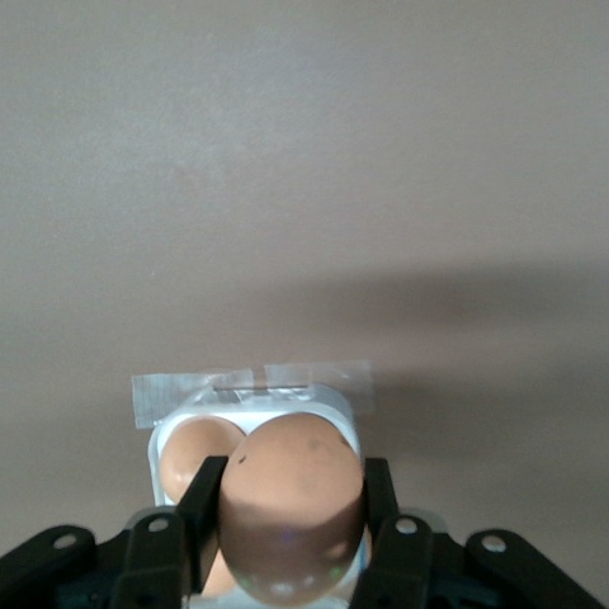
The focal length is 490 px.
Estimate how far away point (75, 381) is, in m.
0.267
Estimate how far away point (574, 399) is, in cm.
26.0
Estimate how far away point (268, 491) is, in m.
0.127
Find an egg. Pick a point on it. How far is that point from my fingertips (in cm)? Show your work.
Where the fingertips would meet: pixel (298, 485), depth ≈ 16.4 cm
Egg: pixel (292, 485), depth ≈ 12.7 cm
Ahead = object depth - fingertip depth = 12.7 - 16.4 = -3.7 cm
Right of the fingertips ≈ 0.1 cm
Down from the fingertips ≈ -1.3 cm
Straight-line distance = √(ahead² + right² + down²) = √((-3.7)² + 0.1² + (-1.3)²) = 3.9 cm
